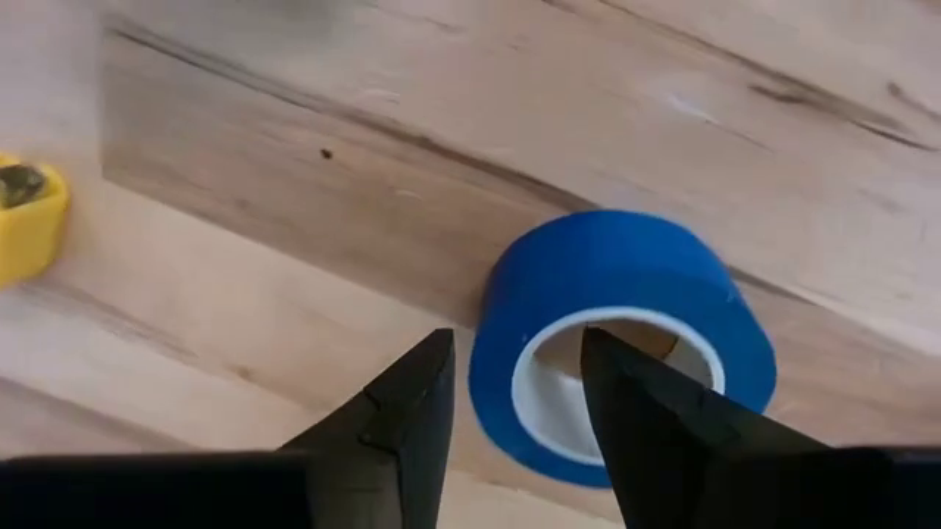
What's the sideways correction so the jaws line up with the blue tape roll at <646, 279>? From here, 2.1 centimetres to the right.
